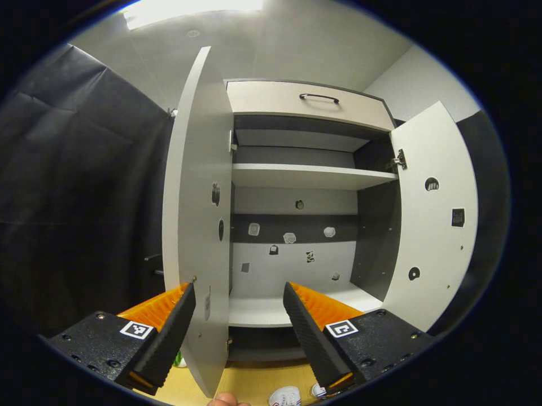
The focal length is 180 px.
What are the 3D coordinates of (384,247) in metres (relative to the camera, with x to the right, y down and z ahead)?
(0.354, 0.149, 0.461)

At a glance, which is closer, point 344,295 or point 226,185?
point 226,185

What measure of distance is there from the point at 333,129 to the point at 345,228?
39.0 cm

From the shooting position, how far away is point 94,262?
346 millimetres

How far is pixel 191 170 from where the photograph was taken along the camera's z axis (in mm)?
145

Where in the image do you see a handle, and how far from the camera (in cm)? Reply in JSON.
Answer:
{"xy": [319, 96], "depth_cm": 41.6}

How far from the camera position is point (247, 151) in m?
0.616

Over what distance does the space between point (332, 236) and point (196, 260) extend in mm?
562

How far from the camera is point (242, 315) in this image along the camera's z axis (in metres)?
0.410

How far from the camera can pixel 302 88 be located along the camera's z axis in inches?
16.97

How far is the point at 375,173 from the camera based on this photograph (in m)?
0.416

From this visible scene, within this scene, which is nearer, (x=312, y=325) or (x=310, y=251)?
(x=312, y=325)

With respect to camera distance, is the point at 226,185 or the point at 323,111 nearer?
the point at 226,185

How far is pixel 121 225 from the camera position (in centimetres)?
48.4

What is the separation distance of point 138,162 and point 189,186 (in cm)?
69.0

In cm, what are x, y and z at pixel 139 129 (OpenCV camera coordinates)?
(-57.4, -39.0, 59.5)

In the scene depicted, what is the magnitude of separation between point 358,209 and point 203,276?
618 mm

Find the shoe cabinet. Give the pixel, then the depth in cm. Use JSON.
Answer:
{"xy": [306, 175], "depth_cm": 43.3}

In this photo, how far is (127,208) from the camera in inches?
20.54
